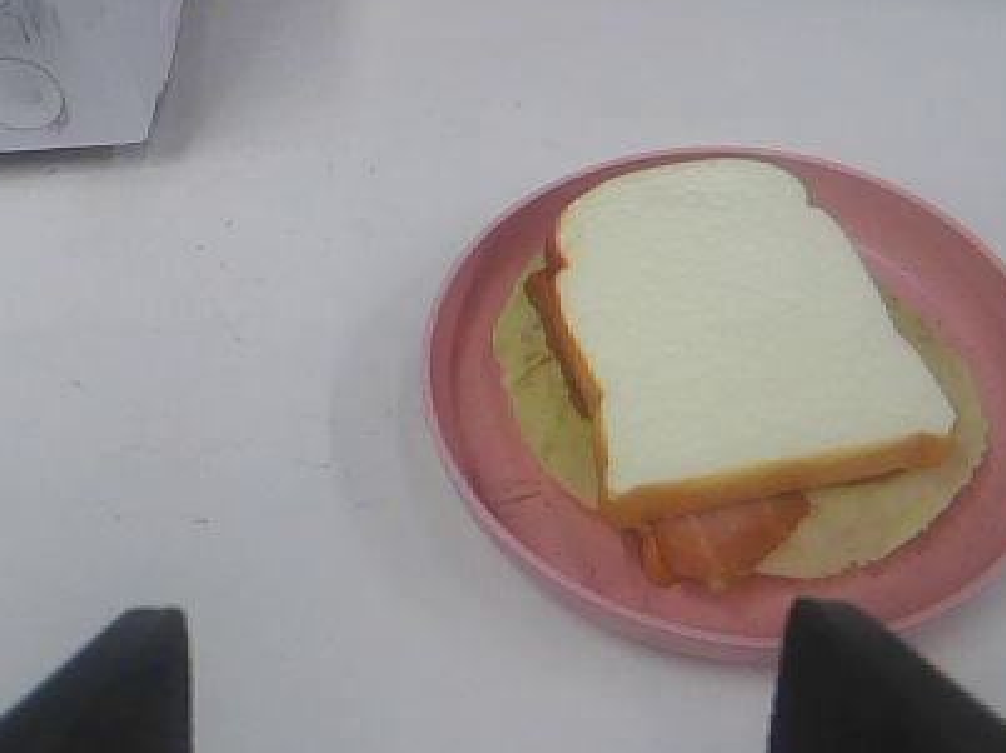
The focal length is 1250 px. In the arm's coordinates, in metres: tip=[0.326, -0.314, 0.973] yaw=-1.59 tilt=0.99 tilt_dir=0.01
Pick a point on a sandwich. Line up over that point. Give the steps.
Sandwich: pixel (744, 358)
Going straight down, the gripper lands: below the image
Error right in the image: about 0.077 m
Error up in the image: about 0.184 m
Image right, in the arm's axes = (cos(yaw), sin(yaw)) = (cos(-1.59), sin(-1.59)) = (-0.019, -1.000)
Image up, in the arm's axes = (-sin(yaw), cos(yaw)) = (1.000, -0.019)
Move = error right * image right + error up * image up = 0.077 * (-0.019, -1.000) + 0.184 * (1.000, -0.019) = (0.183, -0.080) m
Target = tip + move = (0.326, -0.314) + (0.183, -0.080) = (0.509, -0.394) m
Length of the move = sqrt(0.183^2 + (-0.080)^2) = 0.200 m
Lined up already (within 0.02 m)? 0.200 >= 0.02, so no
